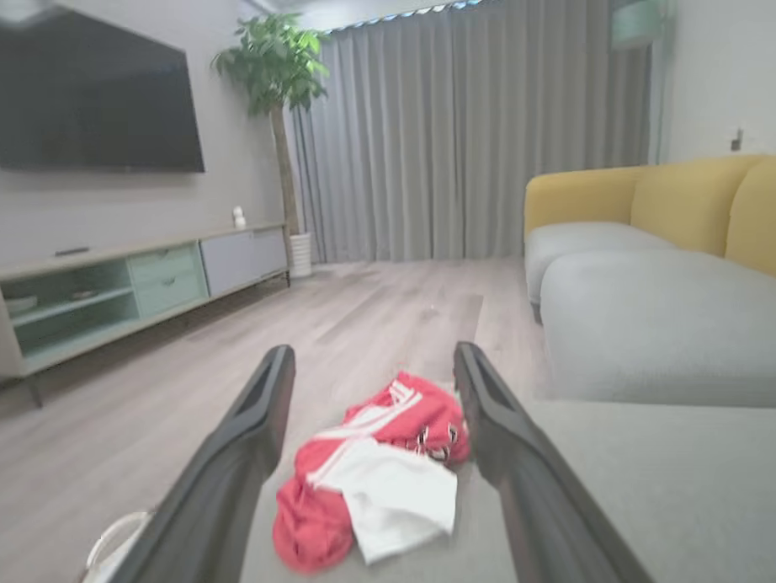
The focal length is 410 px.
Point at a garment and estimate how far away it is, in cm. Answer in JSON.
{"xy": [374, 475], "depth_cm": 34.7}
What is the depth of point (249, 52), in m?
2.986
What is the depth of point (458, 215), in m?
3.837
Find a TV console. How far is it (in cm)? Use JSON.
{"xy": [108, 291], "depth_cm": 182.9}
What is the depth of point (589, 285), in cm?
111.2
